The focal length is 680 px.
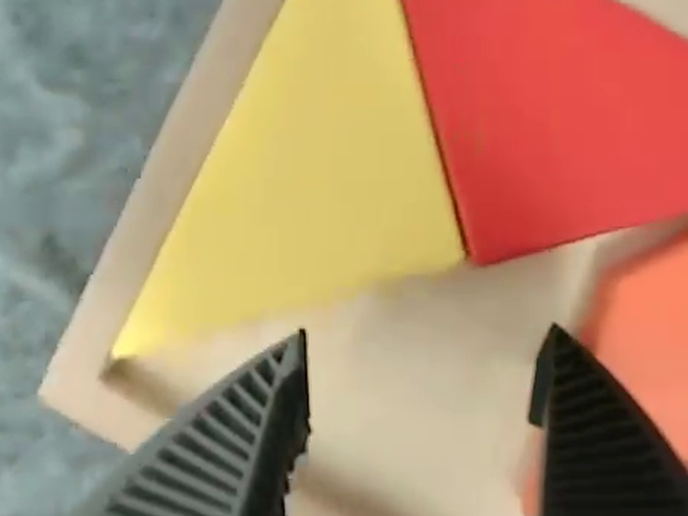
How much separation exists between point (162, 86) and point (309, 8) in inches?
1.19

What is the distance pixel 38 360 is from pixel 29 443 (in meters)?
0.017

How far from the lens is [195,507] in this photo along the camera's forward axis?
86 millimetres

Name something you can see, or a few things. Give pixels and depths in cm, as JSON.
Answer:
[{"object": "red triangle", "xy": [574, 96], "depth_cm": 11.0}, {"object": "yellow triangle", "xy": [315, 198], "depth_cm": 11.9}]

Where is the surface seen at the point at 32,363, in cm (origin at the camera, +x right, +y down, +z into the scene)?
(-6.0, 2.0, 13.4)

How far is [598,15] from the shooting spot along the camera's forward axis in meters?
0.107

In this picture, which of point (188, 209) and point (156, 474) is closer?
point (156, 474)

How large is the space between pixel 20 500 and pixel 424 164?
0.341 ft

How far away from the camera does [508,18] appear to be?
4.29 inches

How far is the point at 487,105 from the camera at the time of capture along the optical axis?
4.42 inches

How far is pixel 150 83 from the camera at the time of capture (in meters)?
0.123

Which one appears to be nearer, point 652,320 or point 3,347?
point 652,320

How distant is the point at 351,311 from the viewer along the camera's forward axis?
4.87 inches

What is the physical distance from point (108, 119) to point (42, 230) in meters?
0.025

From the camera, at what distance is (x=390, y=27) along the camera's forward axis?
0.368 ft

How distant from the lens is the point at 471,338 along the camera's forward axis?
123 millimetres

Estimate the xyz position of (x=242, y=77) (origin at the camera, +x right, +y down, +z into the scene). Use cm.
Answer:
(-1.7, -3.0, 11.6)

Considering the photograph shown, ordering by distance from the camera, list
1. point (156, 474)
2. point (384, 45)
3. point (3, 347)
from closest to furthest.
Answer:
point (156, 474), point (384, 45), point (3, 347)
